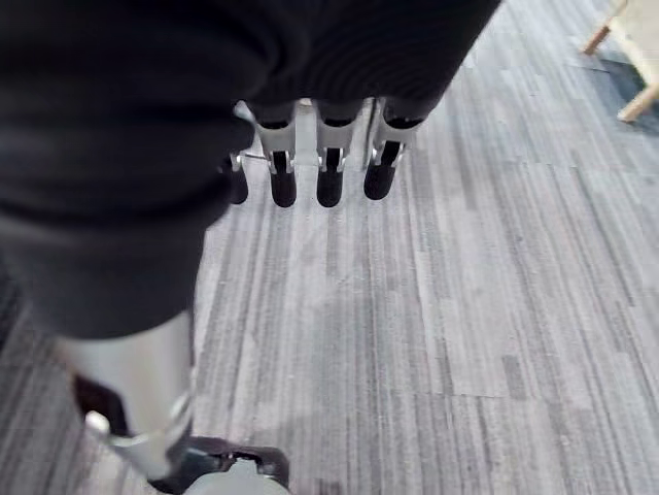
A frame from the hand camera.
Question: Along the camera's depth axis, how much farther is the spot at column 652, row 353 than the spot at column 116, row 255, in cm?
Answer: 51.2 cm

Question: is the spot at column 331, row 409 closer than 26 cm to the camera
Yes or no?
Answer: No

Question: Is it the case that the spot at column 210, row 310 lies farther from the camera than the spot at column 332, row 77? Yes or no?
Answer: Yes

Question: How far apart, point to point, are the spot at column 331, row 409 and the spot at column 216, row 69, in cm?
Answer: 51.7 cm

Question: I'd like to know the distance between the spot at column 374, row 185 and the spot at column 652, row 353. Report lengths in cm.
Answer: 73.2 cm

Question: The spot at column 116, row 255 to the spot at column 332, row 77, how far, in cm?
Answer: 6.1 cm

